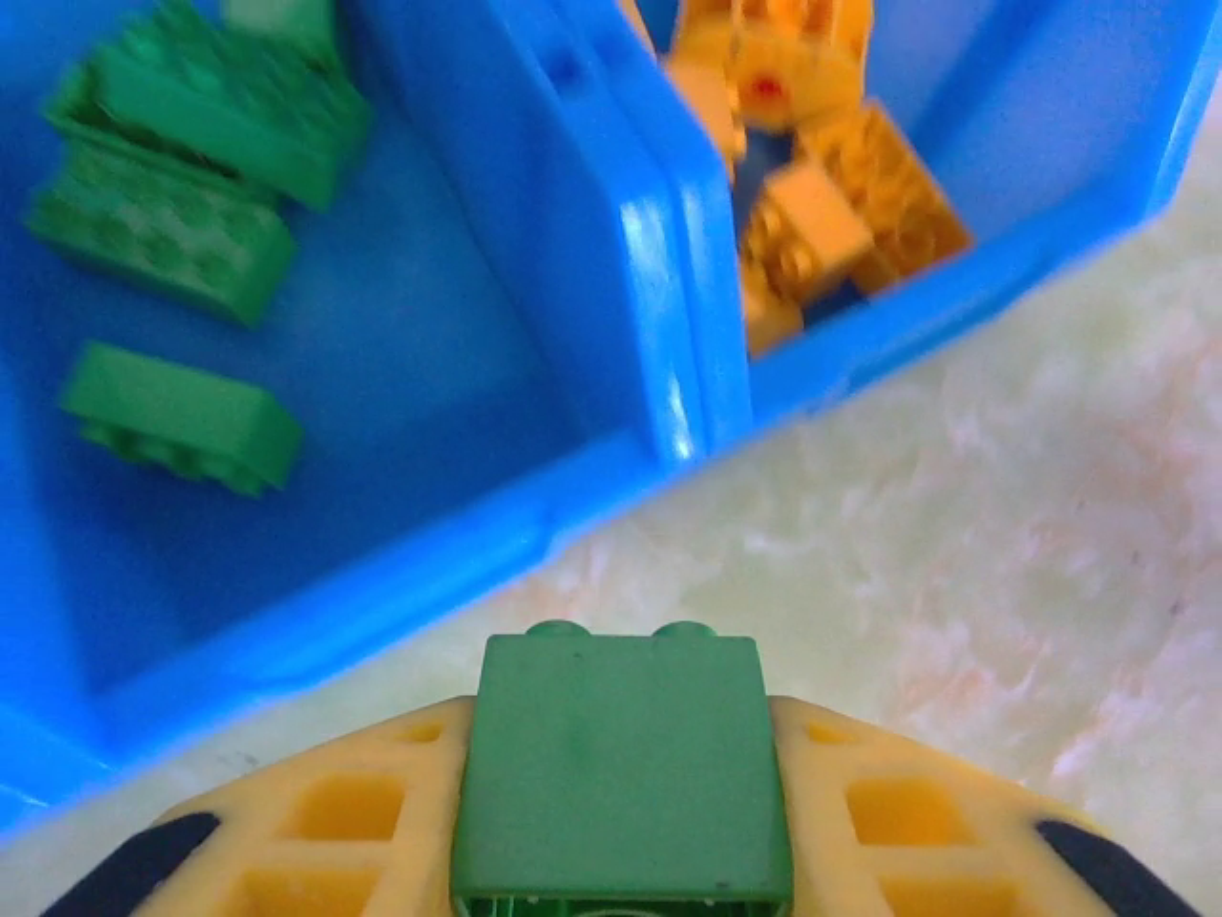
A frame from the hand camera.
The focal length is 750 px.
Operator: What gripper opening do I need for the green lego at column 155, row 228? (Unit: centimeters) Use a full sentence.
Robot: A grasp on the green lego at column 155, row 228 requires a jaw opening of about 3.2 centimetres.
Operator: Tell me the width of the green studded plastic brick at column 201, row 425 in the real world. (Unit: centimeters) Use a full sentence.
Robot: The green studded plastic brick at column 201, row 425 is roughly 2.6 centimetres across.
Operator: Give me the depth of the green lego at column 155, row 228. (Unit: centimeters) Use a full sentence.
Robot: The photo places the green lego at column 155, row 228 at a depth of 21.4 centimetres.
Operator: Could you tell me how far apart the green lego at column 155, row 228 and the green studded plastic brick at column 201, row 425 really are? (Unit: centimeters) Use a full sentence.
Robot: The distance separating the green lego at column 155, row 228 and the green studded plastic brick at column 201, row 425 is roughly 6.9 centimetres.
